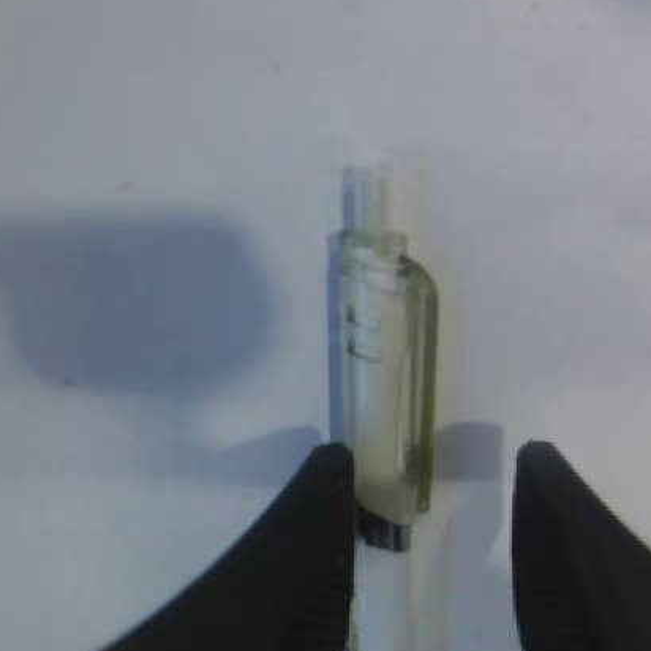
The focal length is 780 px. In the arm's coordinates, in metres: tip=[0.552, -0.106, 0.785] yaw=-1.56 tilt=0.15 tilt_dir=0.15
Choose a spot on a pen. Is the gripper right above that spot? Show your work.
Pen: at (381, 384)
Where the gripper would land: (434, 475)
Error right in the image ≈ -0.008 m
Error up in the image ≈ 0.017 m
Image right, in the arm's axes = (cos(yaw), sin(yaw)) = (cos(-1.56), sin(-1.56)) = (0.011, -1.000)
Image up, in the arm's axes = (-sin(yaw), cos(yaw)) = (1.000, 0.011)
Move = error right × image right + error up × image up = -0.008 × (0.011, -1.000) + 0.017 × (1.000, 0.011) = (0.017, 0.008) m
New position = tip + move = (0.552, -0.106) + (0.017, 0.008) = (0.569, -0.098) m
Distance to move = √(0.017² + 0.008²) = 0.019 m
Lined up (within 0.02 m)? 0.019 < 0.02, so yes
